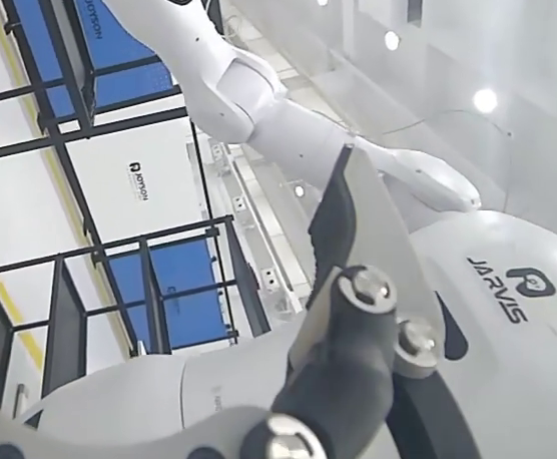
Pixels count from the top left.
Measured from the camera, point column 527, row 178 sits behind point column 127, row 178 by 1.63 m.
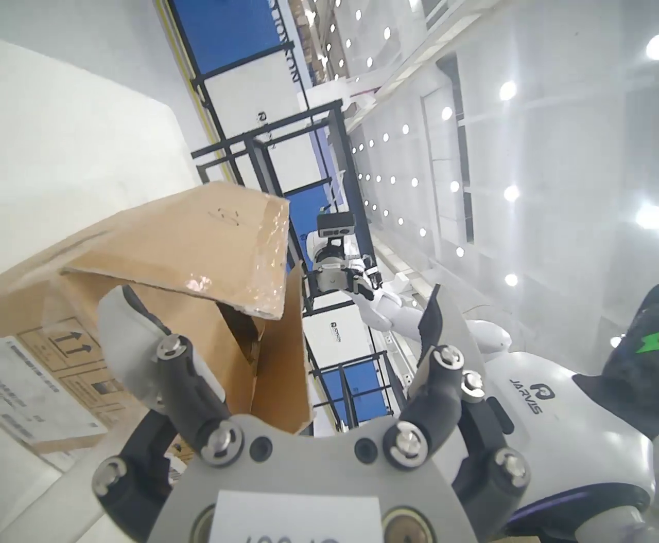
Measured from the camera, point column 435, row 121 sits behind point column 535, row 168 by 1.06 m.
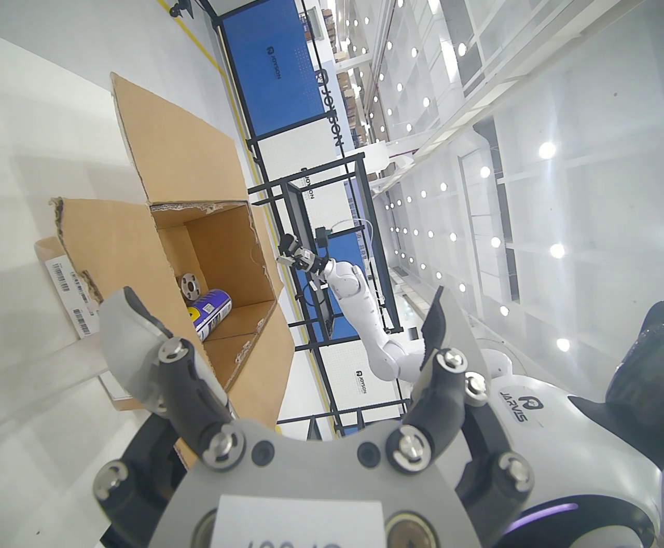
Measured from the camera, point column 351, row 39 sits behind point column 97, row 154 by 4.18 m.
